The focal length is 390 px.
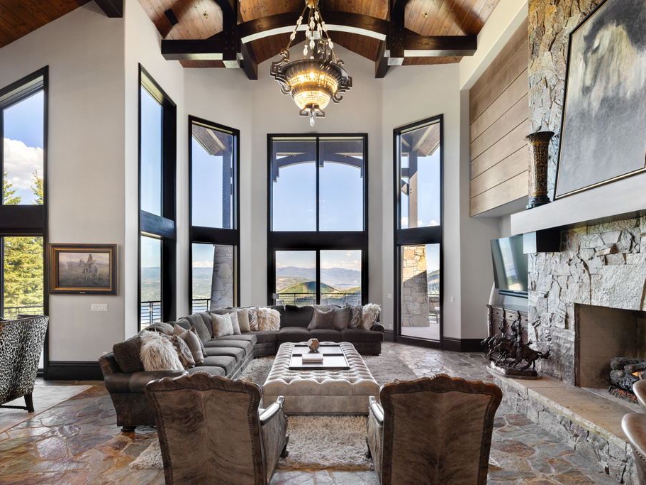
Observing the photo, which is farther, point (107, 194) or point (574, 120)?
point (107, 194)

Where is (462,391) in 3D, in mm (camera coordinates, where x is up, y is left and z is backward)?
(-790, -741, -2097)

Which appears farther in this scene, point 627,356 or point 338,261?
point 338,261

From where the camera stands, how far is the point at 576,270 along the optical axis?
385 cm

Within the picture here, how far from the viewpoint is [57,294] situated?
546 cm

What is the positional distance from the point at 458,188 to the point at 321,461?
5.92m

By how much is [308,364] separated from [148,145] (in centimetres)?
459

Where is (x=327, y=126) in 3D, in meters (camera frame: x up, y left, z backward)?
(2.67, -0.10, -9.06)

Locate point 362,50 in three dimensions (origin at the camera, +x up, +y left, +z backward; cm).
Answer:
(437, -90, -897)

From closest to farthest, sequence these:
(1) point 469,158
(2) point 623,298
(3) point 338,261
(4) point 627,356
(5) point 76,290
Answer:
1. (2) point 623,298
2. (4) point 627,356
3. (5) point 76,290
4. (1) point 469,158
5. (3) point 338,261

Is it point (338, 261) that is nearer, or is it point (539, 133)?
point (539, 133)

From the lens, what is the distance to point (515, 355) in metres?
4.38

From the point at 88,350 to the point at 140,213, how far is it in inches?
81.3

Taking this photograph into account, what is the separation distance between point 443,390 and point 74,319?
5.29m

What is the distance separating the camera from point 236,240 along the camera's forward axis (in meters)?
8.78

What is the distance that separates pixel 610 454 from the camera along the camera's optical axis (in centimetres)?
292

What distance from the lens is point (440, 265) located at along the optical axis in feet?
26.1

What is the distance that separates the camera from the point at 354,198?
360 inches

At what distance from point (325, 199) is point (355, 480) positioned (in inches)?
270

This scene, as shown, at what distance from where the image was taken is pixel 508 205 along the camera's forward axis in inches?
250

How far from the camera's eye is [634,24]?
3061mm

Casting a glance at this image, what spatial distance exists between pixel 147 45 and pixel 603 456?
7663mm

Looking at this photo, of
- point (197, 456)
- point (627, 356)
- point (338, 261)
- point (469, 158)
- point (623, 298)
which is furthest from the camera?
point (338, 261)
